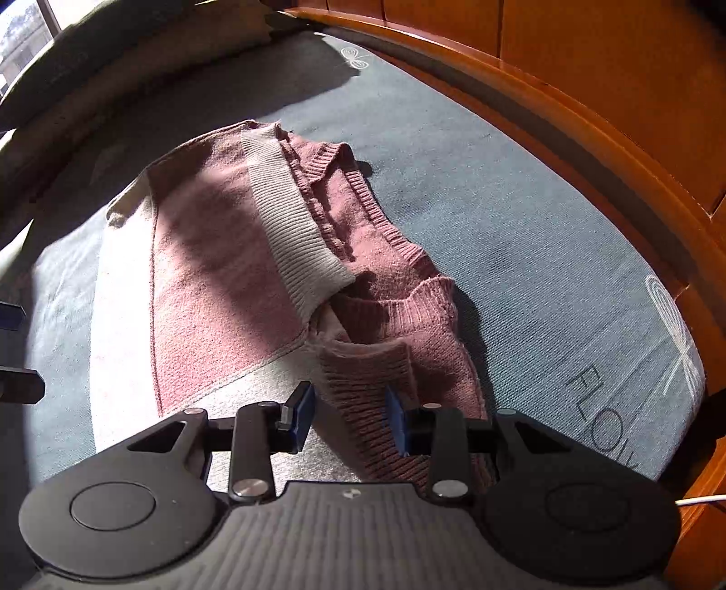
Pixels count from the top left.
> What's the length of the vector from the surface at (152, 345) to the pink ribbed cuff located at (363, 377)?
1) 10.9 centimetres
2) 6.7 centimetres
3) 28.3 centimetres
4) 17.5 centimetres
4
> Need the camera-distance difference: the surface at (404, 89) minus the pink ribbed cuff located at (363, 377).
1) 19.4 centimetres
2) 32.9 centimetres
1
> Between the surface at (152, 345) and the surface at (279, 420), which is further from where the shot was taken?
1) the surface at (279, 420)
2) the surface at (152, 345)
2
